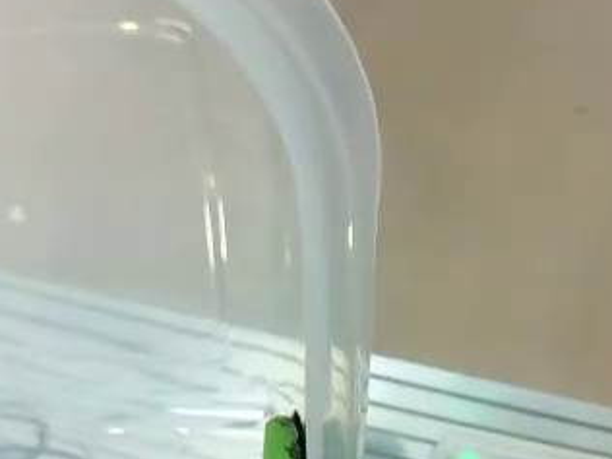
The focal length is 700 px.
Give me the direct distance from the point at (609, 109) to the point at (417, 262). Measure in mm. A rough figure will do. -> 120
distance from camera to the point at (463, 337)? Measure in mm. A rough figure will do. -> 365
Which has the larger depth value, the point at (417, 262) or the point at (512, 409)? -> point at (512, 409)
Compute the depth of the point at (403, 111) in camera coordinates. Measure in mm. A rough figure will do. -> 311
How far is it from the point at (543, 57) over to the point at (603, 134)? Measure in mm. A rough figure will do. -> 46
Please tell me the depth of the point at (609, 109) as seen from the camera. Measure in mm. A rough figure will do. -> 295
